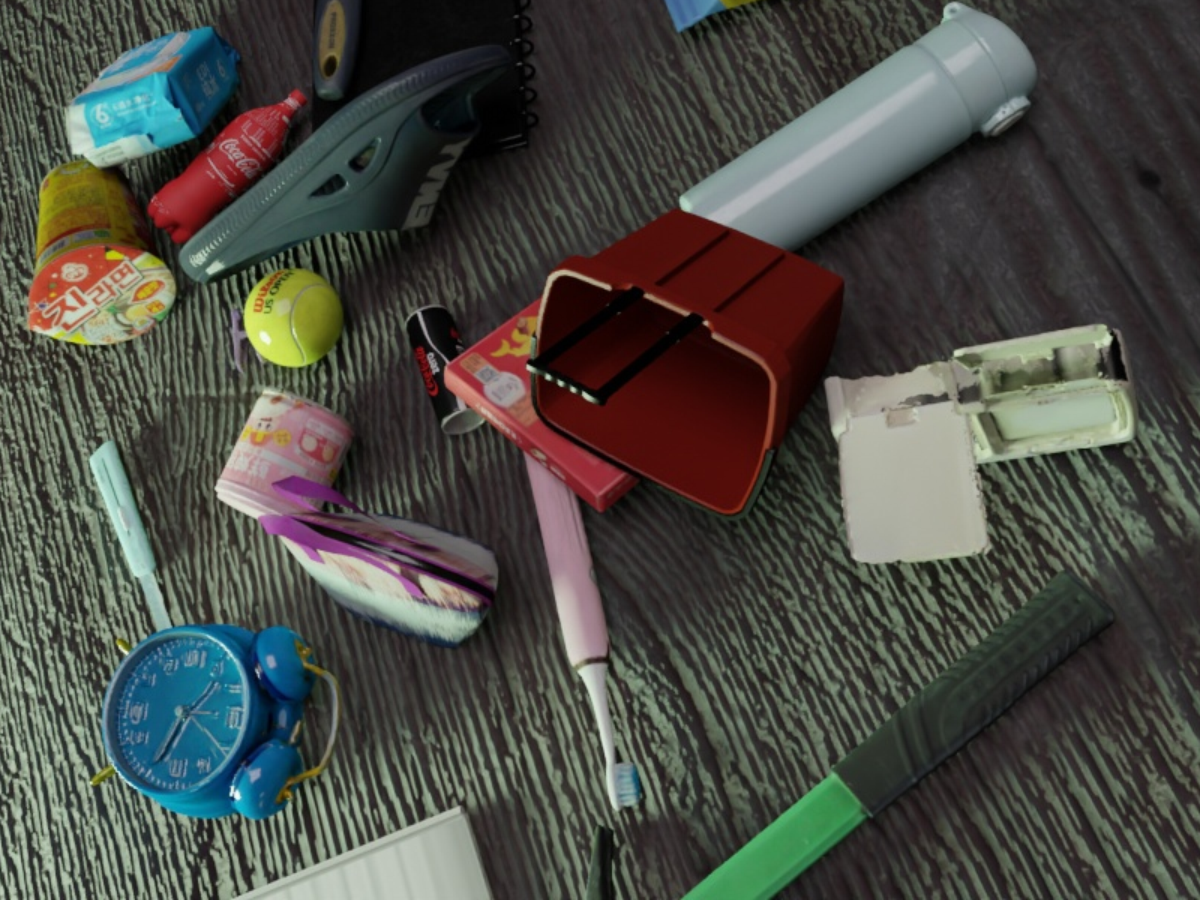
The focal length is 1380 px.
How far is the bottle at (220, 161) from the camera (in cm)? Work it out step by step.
Edges: (154, 226), (305, 94)
Real size ~ 14.5 cm
Size in pixels = sqrt((305 - 154)**2 + (226 - 94)**2) = 201 px
Distance = focal length * real size / size in pixels = 1380 * 14.5 / 201 = 99.6 cm
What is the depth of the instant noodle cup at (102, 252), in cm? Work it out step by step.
Edges: (83, 159), (83, 345)
Real size ~ 13.5 cm
Size in pixels = 345 - 159 = 186 px
Distance = focal length * real size / size in pixels = 1380 * 13.5 / 186 = 100.2 cm
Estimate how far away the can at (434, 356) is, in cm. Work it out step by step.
Edges: (422, 307), (468, 433)
Real size ~ 8.5 cm
Size in pixels = sqrt((468 - 422)**2 + (433 - 307)**2) = 134 px
Distance = focal length * real size / size in pixels = 1380 * 8.5 / 134 = 87.5 cm
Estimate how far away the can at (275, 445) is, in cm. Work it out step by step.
Edges: (310, 400), (253, 518)
Real size ~ 8.3 cm
Size in pixels = sqrt((310 - 253)**2 + (518 - 400)**2) = 131 px
Distance = focal length * real size / size in pixels = 1380 * 8.3 / 131 = 87.4 cm
